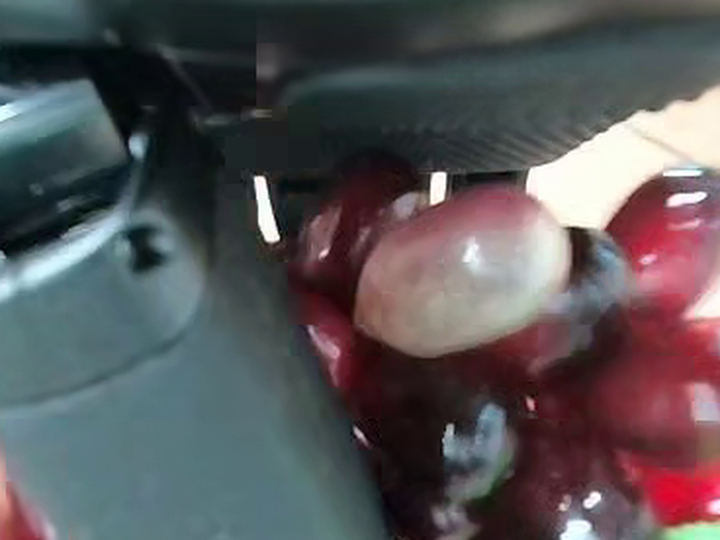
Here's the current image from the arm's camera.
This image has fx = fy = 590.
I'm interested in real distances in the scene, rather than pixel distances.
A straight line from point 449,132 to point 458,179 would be 10mm long.
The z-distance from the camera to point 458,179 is 82mm.
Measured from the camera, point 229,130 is 72mm away.
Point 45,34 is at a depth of 50mm.
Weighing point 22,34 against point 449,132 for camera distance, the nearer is point 22,34.
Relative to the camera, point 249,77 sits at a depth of 58mm.
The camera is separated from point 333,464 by 64mm.
